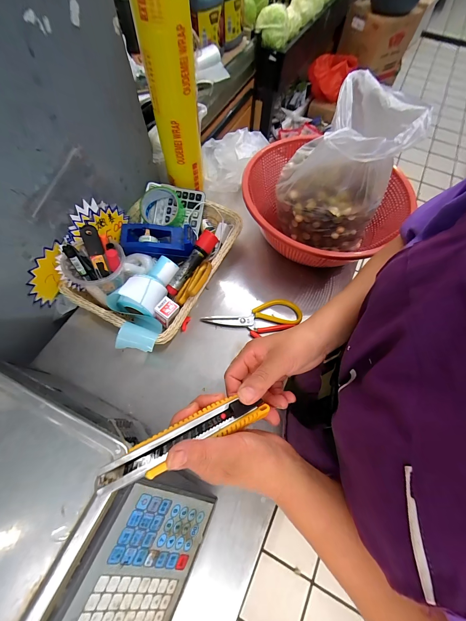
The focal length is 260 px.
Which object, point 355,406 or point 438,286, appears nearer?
point 438,286

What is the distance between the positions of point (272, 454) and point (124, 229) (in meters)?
0.501

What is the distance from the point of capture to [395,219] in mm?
568

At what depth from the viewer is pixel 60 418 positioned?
0.970 feet

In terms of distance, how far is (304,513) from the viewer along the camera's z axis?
21.6 cm

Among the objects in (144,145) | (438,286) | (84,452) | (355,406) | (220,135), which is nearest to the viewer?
(438,286)

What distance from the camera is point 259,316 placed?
54.2 centimetres

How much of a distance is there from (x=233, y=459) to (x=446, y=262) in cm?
22.0

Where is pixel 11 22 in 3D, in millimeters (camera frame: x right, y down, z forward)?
(-239, -311, 277)

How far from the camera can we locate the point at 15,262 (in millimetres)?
412

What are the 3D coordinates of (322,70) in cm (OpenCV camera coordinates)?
(56.3, -150.7, 161.1)

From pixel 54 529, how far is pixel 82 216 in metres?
0.447

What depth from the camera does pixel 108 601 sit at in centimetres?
27.7

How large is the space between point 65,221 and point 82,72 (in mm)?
217

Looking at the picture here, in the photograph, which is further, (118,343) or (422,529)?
(118,343)

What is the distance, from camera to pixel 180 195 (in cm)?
59.5

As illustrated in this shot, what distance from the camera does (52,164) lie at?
1.280ft

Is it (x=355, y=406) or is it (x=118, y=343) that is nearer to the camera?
(x=355, y=406)

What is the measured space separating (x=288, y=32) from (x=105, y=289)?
58.63 inches

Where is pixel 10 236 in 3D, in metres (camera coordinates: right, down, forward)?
(-0.339, -0.113, 0.393)

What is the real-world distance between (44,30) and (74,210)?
22.4cm

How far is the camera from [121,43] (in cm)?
40.0

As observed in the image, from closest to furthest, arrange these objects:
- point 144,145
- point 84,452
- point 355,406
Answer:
point 355,406 → point 84,452 → point 144,145
